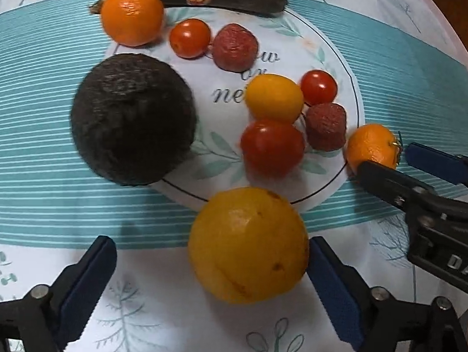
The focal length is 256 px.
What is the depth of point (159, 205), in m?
0.14
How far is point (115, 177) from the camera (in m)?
0.10
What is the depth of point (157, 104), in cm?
9.5
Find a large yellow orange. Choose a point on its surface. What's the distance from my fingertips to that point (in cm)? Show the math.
Where the fingertips would meet: pixel (206, 236), depth ≈ 13.1 cm
Large yellow orange: pixel (247, 244), depth ≈ 9.0 cm
Ahead = object depth - fingertip depth = 9.0 - 13.1 = -4.1 cm
Right of the fingertips ≈ 1.5 cm
Down from the fingertips ≈ -0.8 cm
Total distance = √(ahead² + right² + down²) = √((-4.1)² + 1.5² + (-0.8)²) = 4.4 cm
